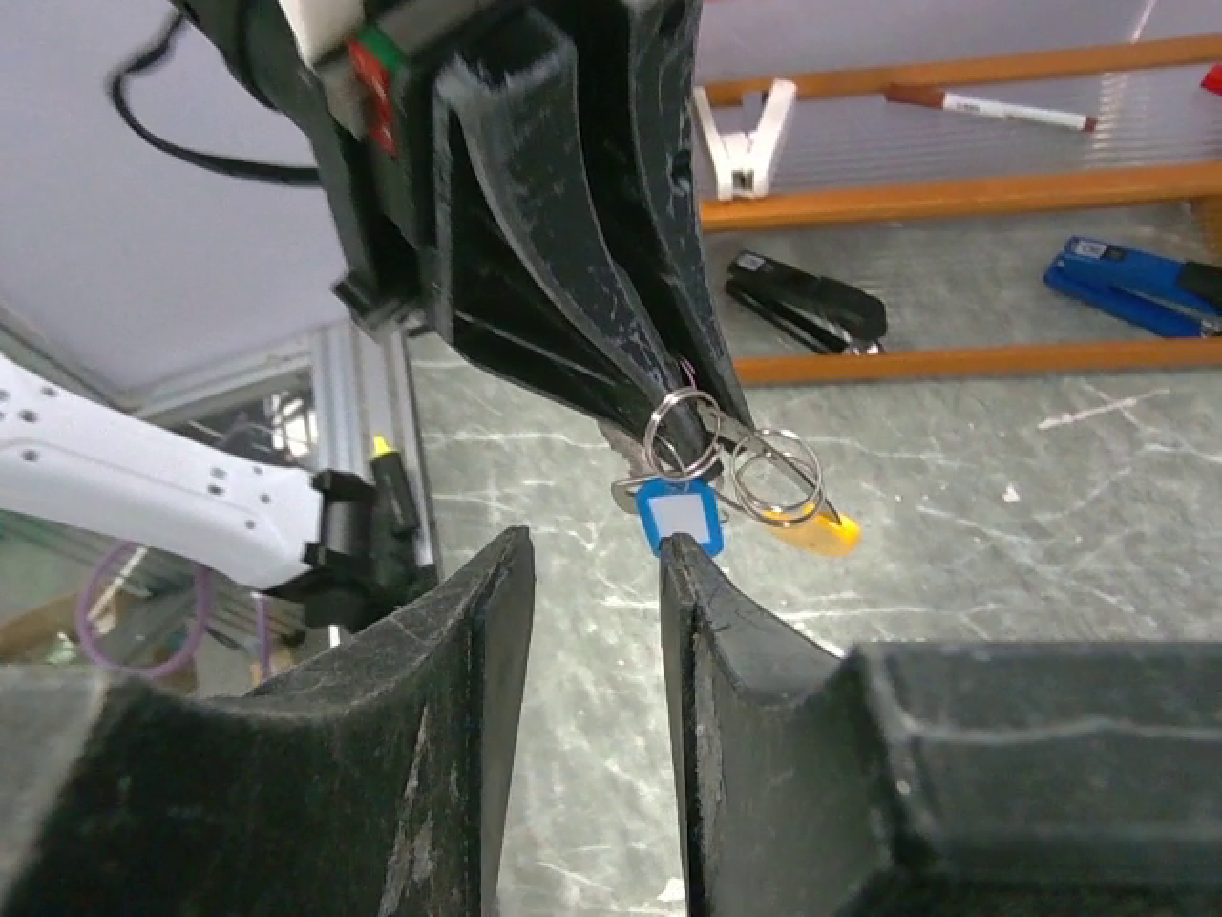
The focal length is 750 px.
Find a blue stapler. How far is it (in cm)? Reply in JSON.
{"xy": [1159, 295], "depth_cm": 58.1}
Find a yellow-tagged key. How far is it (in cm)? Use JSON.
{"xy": [829, 533], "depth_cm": 21.1}
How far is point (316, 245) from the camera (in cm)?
66.1
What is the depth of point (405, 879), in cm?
7.4
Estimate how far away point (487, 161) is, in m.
0.119
